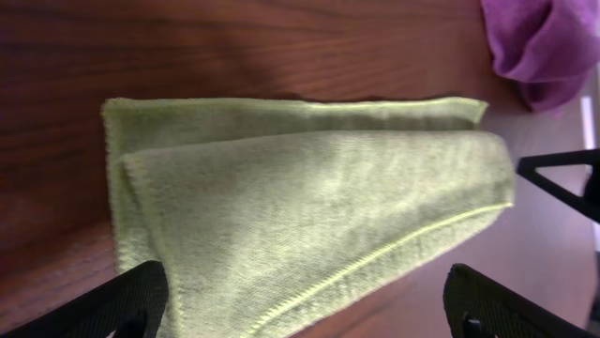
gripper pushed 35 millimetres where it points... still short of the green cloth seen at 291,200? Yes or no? yes
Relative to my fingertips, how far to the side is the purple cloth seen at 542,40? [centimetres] right 26.5 centimetres
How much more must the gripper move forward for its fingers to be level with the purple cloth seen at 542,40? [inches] 11.5 inches
